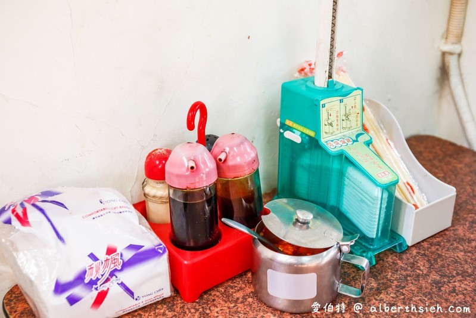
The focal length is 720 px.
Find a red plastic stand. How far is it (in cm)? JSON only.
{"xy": [204, 261], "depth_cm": 80.3}
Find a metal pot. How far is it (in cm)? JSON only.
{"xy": [302, 270], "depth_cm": 76.5}
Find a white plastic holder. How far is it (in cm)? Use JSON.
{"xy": [425, 182], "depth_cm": 95.9}
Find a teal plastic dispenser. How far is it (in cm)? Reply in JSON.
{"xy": [336, 161], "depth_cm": 88.2}
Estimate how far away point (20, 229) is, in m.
0.75
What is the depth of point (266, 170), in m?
1.01
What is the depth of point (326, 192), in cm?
91.2
